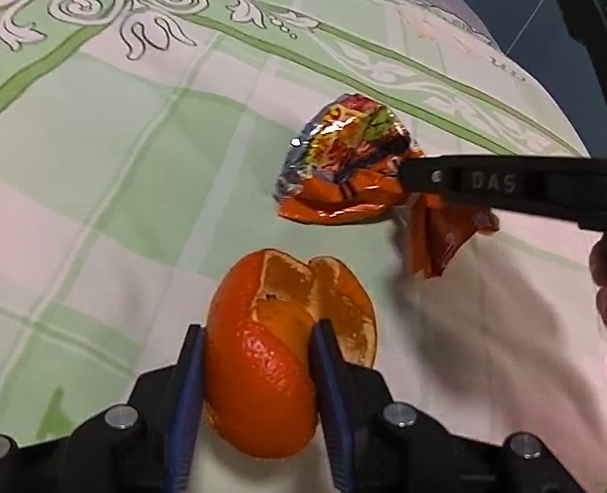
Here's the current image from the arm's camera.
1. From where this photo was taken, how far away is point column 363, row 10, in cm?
43.3 centimetres.
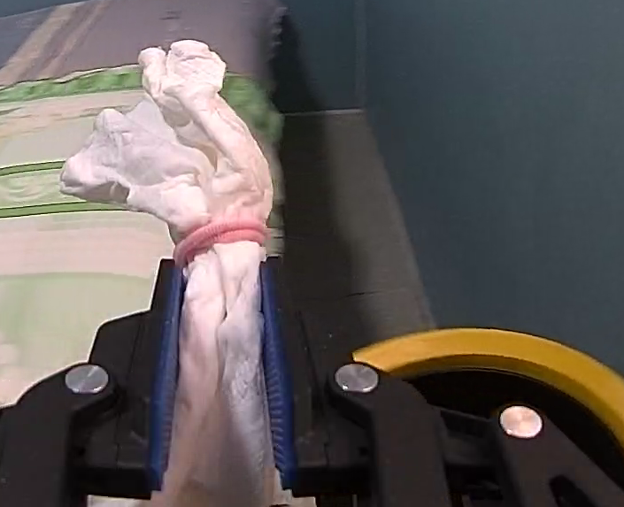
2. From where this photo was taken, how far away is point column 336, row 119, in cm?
179.3 centimetres.
